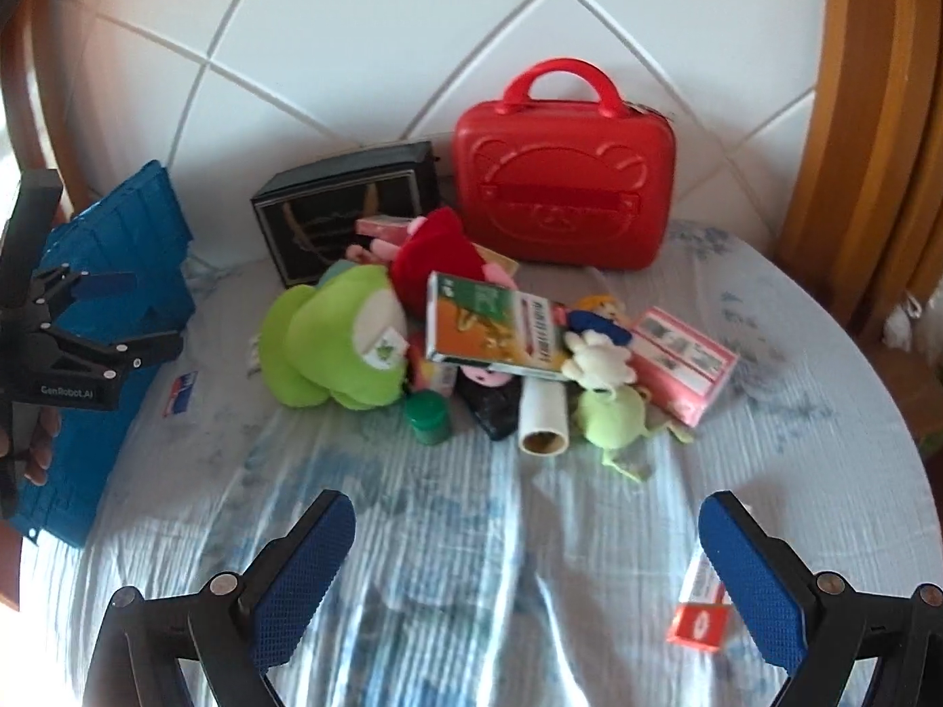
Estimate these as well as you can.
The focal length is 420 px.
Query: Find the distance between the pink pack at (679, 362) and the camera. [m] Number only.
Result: 0.406
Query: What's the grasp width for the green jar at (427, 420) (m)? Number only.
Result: 0.044
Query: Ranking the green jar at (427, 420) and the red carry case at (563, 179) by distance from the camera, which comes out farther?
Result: red carry case
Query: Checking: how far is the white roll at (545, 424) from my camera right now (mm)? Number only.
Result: 372
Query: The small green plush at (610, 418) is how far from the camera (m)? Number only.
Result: 0.373
